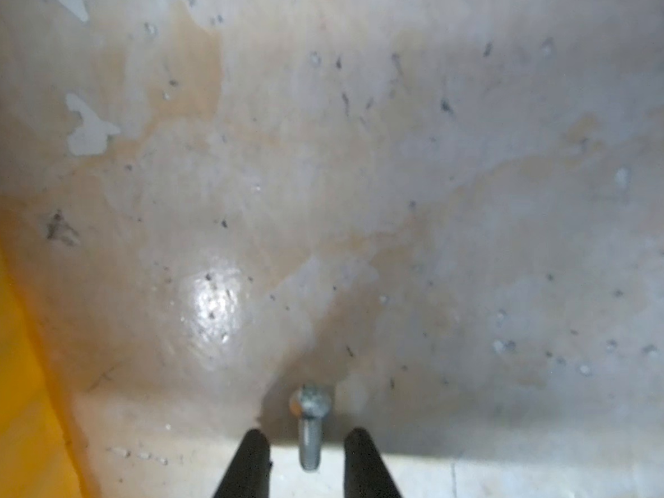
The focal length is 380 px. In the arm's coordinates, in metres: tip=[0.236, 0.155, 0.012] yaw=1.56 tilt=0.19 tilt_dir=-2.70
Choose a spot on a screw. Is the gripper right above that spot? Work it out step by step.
Screw: at (310, 401)
Going straight down, the gripper lands at: (288, 443)
Offset right in the image ~ 0.006 m
Offset up in the image ~ 0.015 m
Image right, in the arm's axes = (cos(yaw), sin(yaw)) = (cos(1.56), sin(1.56)) = (0.011, 1.000)
Image up, in the arm's axes = (-sin(yaw), cos(yaw)) = (-1.000, 0.011)
Move = offset right * image right + offset up * image up = 0.006 * (0.011, 1.000) + 0.015 * (-1.000, 0.011) = (-0.015, 0.006) m
Goal = tip + move = (0.236, 0.155) + (-0.015, 0.006) = (0.221, 0.161) m
Distance to move = sqrt((-0.015)**2 + 0.006**2) = 0.016 m
Lined up (within 0.02 m)? 0.016 < 0.02, so yes
